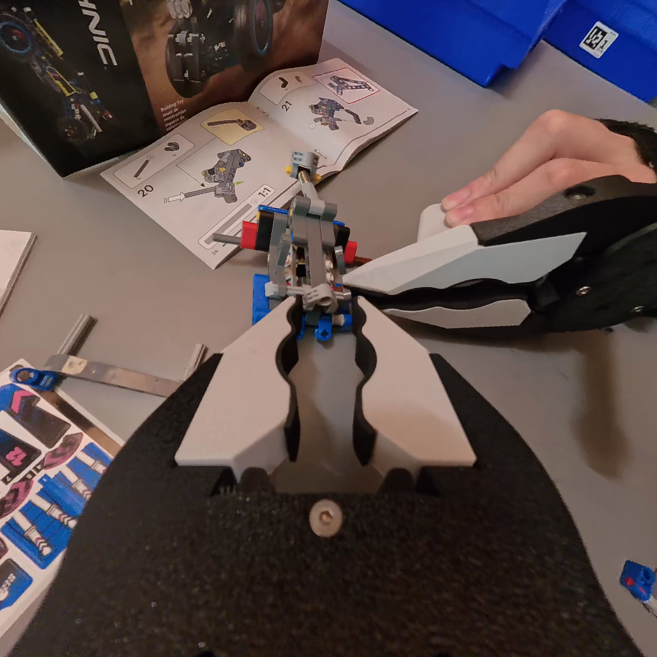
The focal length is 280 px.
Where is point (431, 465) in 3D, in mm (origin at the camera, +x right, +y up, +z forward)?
(23, -31, 63)

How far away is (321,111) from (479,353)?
231 mm

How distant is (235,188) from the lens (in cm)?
19.1

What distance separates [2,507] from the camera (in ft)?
0.370

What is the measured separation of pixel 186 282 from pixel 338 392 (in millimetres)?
112

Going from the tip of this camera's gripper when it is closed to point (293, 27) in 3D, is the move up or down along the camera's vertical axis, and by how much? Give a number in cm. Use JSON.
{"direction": "up", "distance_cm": 23.2}

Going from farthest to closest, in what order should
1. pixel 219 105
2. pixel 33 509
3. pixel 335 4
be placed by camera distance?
pixel 335 4 > pixel 219 105 > pixel 33 509

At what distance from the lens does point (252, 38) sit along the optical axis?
0.203 metres

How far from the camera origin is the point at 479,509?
0.055 m

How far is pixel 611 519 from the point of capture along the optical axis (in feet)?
0.520

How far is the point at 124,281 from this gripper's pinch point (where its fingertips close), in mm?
118

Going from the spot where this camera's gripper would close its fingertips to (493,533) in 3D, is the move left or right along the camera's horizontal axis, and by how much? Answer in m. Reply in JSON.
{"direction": "right", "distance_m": 0.029}

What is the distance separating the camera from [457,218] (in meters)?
0.138

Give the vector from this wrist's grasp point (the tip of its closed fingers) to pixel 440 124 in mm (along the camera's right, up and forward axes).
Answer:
(114, 194, 128)

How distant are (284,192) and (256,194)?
1.9 centimetres

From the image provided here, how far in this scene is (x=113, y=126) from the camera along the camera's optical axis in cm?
17.2

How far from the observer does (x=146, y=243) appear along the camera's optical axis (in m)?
0.170

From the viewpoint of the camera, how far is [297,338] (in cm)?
15.9

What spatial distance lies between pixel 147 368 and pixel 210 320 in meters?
0.040

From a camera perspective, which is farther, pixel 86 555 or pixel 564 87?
pixel 564 87

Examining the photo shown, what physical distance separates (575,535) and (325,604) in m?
0.048

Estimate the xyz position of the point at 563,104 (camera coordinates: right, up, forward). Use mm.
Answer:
(298, 284, 349)

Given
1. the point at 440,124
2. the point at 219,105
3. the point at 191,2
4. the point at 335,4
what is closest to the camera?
the point at 191,2

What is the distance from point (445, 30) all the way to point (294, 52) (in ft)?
0.630

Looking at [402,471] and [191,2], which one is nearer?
[402,471]

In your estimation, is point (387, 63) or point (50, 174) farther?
point (387, 63)

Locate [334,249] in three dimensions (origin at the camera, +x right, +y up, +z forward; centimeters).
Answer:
(0.3, 4.3, 14.8)
